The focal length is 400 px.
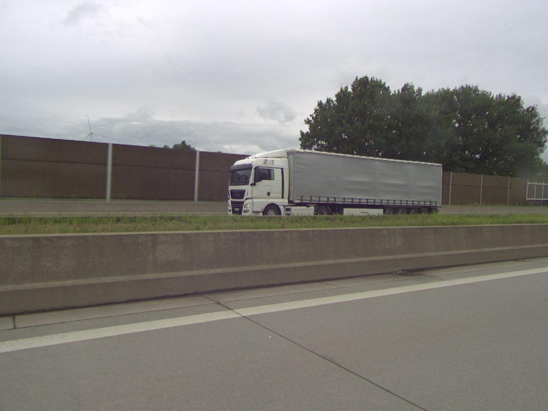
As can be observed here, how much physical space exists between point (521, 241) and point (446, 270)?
5348 mm

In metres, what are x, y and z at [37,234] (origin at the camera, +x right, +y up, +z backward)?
(-3.18, -0.37, -5.12)

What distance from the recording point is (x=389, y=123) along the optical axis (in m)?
46.3

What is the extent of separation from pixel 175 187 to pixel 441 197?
19212 millimetres

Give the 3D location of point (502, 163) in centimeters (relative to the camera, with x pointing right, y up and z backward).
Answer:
(3329, 588, -6162)

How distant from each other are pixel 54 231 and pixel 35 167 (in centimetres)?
1984

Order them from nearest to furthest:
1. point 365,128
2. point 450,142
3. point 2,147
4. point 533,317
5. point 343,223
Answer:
1. point 533,317
2. point 343,223
3. point 2,147
4. point 365,128
5. point 450,142

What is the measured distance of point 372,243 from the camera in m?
8.86

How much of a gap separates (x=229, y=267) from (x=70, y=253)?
2539mm

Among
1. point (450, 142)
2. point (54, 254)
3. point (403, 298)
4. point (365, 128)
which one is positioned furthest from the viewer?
point (450, 142)

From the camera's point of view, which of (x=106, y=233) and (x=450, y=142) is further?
(x=450, y=142)

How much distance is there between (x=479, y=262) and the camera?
1044cm

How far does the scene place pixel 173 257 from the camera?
6.20 m

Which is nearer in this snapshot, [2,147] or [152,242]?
[152,242]

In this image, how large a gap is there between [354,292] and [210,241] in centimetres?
245

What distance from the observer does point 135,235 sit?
588 centimetres

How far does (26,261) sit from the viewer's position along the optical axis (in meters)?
5.01

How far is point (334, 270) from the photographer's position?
8145mm

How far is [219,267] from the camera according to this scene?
6657 millimetres

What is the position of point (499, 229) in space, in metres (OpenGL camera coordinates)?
(6.41, -0.65, -12.04)

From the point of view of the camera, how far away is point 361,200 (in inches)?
1004

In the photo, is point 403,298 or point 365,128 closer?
point 403,298

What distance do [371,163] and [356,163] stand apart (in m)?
1.47
